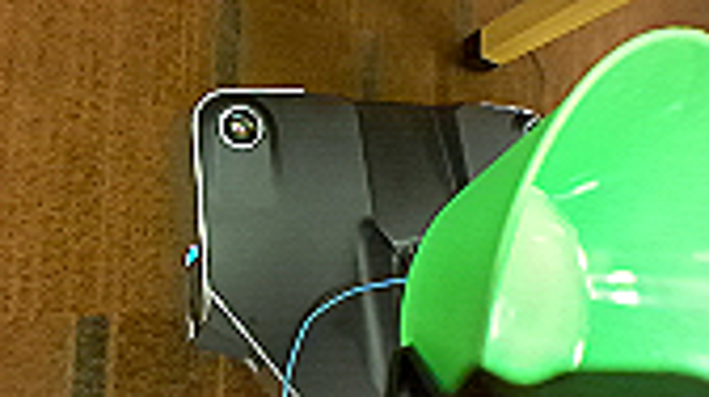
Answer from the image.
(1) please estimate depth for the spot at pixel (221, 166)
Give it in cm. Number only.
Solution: 46
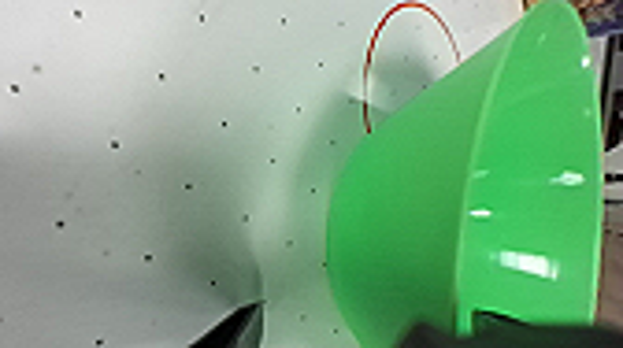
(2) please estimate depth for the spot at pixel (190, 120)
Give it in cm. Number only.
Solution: 11
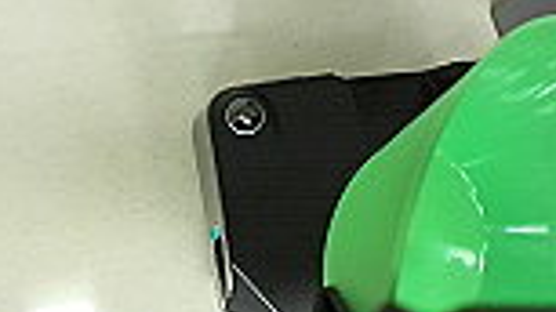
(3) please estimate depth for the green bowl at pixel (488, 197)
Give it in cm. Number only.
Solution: 18
